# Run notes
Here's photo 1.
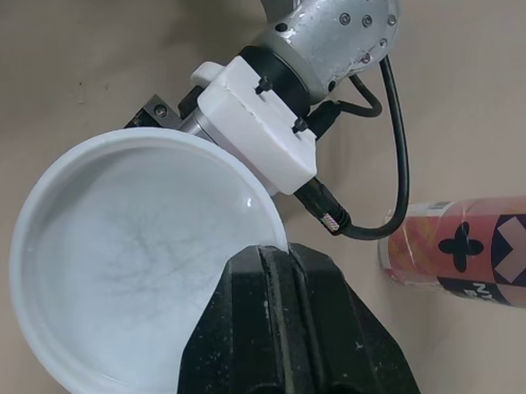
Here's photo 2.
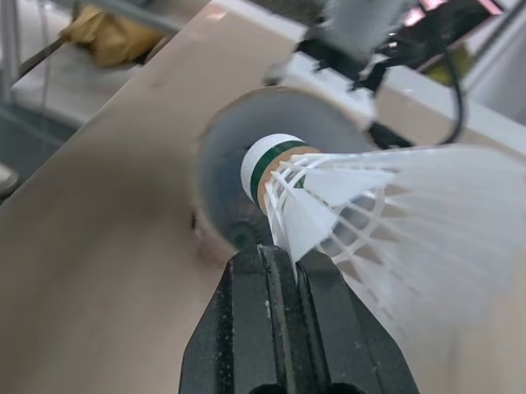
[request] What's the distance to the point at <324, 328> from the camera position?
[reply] ~6.3 cm
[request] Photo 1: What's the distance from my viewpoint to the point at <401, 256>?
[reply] ~29.7 cm
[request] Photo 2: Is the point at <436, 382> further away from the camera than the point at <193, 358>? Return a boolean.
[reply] true
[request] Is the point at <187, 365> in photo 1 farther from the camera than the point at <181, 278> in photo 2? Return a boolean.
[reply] false
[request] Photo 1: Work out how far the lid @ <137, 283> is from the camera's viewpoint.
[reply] ~10.4 cm
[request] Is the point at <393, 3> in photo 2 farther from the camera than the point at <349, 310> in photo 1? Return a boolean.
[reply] true
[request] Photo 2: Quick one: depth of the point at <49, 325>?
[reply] ~20.3 cm
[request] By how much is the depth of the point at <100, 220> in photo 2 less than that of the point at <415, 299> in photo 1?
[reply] 6.4 cm
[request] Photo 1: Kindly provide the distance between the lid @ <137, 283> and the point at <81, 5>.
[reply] ~19.4 cm
